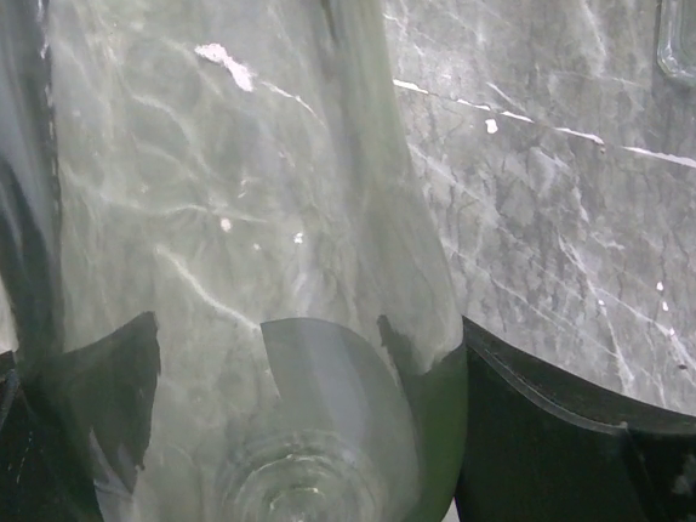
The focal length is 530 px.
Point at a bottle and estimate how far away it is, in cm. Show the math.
Position in the image: (165, 100)
Opposite edges: (5, 284), (418, 183)
Size in pixels = sqrt((418 - 5)^2 + (284 - 183)^2) = 425 px
True size: about 19.4 cm
Depth = focal length * true size / size in pixels = 530 * 19.4 / 425 = 24.2 cm
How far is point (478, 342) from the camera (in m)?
0.108
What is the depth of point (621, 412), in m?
0.072
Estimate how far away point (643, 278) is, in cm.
27.1
